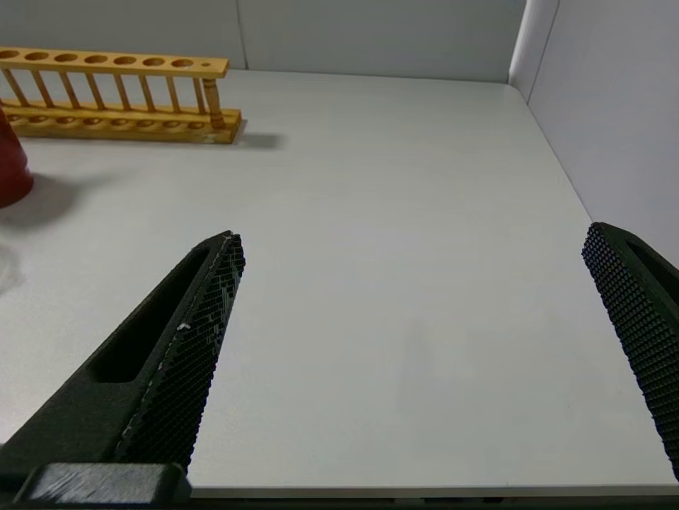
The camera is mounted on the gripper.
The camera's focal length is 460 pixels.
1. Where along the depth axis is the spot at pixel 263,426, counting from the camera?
Roughly 29.1 cm.
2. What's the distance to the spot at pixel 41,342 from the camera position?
34.5 cm or so.
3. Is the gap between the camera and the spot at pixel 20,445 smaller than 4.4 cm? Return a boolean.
False
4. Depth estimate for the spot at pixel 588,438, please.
I'd estimate 28.1 cm.
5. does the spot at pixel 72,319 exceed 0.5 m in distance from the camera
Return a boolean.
False
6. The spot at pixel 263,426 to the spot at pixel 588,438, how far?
Estimated: 20.8 cm.
